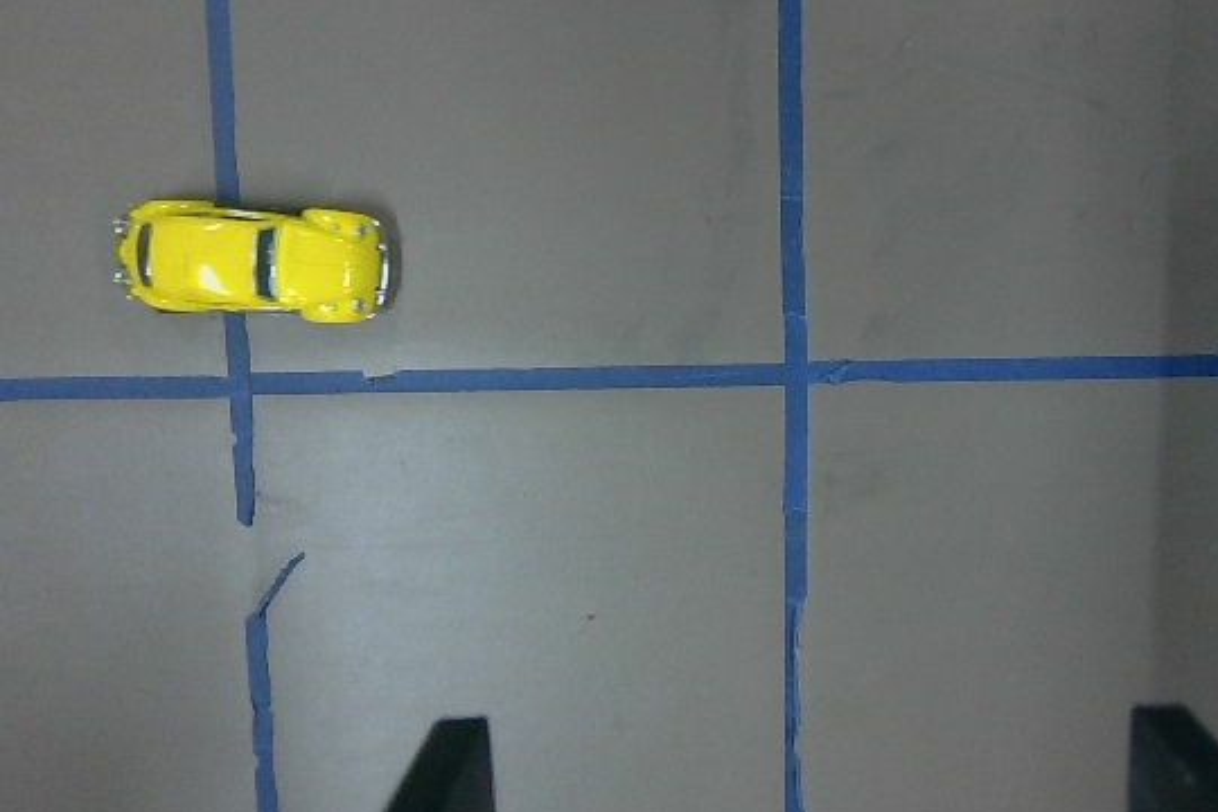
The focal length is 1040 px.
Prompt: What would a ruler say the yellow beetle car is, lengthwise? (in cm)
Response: 10.8 cm

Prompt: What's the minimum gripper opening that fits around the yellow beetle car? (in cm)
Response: 4.0 cm

